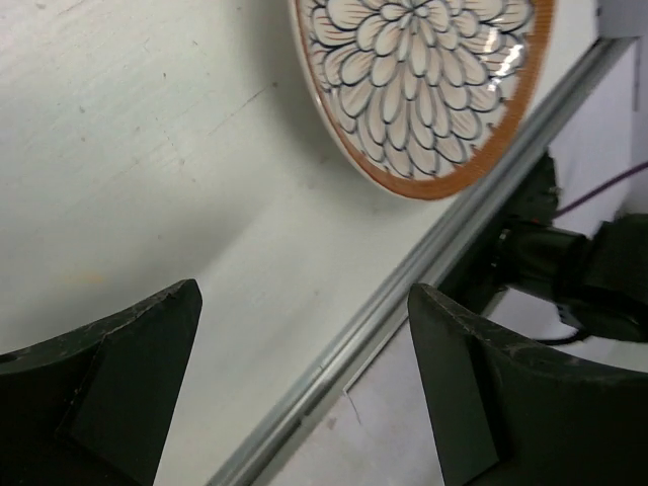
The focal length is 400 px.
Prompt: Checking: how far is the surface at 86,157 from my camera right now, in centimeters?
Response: 15.4 cm

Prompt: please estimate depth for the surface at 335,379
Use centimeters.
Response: 28.4 cm

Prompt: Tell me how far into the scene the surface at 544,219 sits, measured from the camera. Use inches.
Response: 16.0 in

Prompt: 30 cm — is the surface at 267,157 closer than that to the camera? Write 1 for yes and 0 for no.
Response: 1

